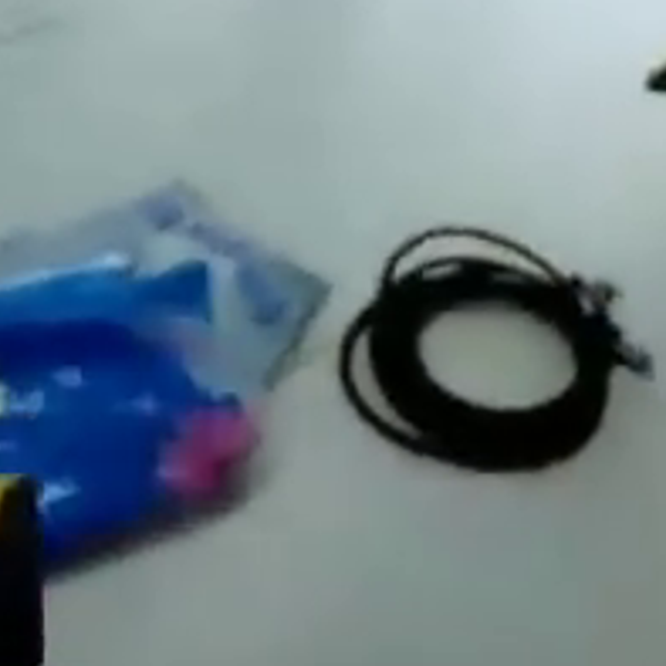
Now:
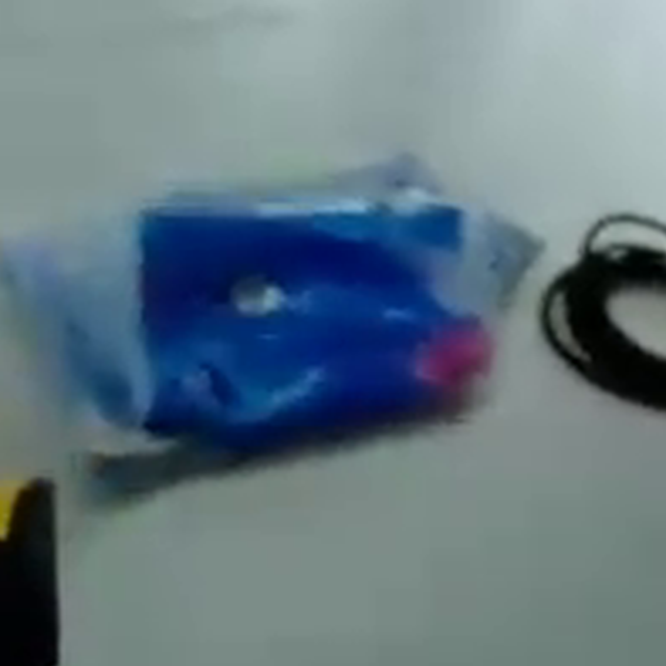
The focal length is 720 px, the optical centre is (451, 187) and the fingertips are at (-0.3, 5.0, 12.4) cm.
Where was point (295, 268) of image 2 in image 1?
[23, 361]
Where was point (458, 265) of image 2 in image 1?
[212, 333]
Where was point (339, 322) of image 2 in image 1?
[74, 422]
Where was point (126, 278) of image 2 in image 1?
out of view
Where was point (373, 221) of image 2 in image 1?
[109, 290]
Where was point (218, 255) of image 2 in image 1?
out of view
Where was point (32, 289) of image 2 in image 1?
out of view
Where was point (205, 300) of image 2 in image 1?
out of view
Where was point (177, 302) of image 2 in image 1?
out of view
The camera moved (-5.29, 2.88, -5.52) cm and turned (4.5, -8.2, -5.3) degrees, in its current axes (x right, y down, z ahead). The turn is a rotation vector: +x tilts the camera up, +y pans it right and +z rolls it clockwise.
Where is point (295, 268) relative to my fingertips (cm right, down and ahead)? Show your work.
Match in image 1: (23, 361)
Lens distortion: too large to triangulate
Depth by eye ≈ 25.3 cm
Right of the camera = (x − centre x) × depth / focal length = (295 − 451) × 25.3 / 720 = -5.5 cm
Down from the camera = (y − centre y) × depth / focal length = (268 − 187) × 25.3 / 720 = 2.8 cm
From the fingertips = (right, down, depth) − fingertips = (-5.5, 2.8, 25.3) − (-0.3, 5.0, 12.4) = (-5.2, -2.2, 12.9) cm
Between the fingers? no
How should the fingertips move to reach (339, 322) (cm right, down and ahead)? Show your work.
Match in image 1: (74, 422)
Lens distortion: too large to triangulate
Depth by eye ≈ 25.0 cm
Right of the camera ≈ -4.0 cm
Down from the camera ≈ 4.8 cm
From the fingertips = (right, down, depth) − fingertips = (-4.0, 4.8, 25.0) − (-0.3, 5.0, 12.4) = (-3.7, -0.2, 12.6) cm
Between the fingers? no
